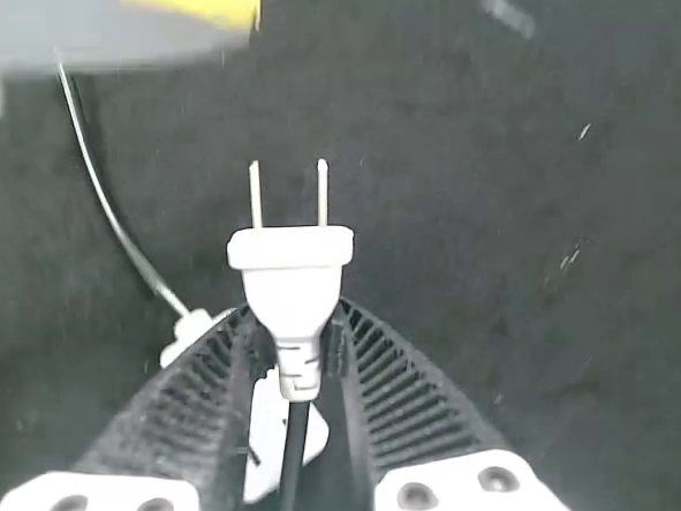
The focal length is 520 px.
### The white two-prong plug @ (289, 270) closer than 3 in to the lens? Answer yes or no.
no

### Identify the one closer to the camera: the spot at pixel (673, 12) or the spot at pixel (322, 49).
spot at pixel (322, 49)

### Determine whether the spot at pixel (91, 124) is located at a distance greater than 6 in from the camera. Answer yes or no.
yes

